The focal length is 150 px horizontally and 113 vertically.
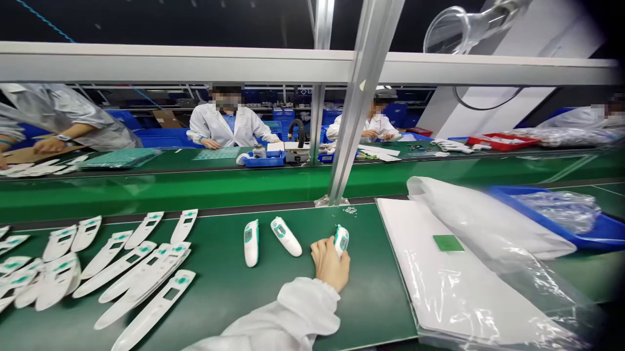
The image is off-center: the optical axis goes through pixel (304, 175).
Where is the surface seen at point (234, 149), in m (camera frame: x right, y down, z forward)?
(-0.482, -0.239, 1.061)

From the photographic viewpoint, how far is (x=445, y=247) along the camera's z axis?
38.4 centimetres

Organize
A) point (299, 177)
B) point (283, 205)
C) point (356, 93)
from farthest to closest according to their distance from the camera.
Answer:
point (299, 177)
point (283, 205)
point (356, 93)

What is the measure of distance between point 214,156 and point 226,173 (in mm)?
158

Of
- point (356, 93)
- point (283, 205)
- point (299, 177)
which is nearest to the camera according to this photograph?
point (356, 93)

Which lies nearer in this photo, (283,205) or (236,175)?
(283,205)

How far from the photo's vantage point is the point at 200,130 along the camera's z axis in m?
1.146

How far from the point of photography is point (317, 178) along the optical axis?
36.09 inches

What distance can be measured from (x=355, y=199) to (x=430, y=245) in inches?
9.78

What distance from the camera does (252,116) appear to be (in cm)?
117.7

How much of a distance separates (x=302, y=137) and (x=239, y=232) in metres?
0.620

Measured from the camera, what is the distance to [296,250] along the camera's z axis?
36.8cm

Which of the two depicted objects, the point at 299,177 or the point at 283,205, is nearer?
the point at 283,205

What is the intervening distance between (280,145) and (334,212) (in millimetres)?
665

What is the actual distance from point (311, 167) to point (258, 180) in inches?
14.98

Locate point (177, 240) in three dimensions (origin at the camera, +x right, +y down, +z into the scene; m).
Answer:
(-0.340, 0.236, 0.413)

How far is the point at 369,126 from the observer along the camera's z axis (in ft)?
4.024

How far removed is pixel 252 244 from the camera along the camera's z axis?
1.242 feet

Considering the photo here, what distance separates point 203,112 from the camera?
1028 millimetres

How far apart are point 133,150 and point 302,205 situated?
1.123 m

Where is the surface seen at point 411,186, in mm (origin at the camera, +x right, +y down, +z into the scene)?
(415, 57, 589)

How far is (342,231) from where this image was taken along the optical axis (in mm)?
404
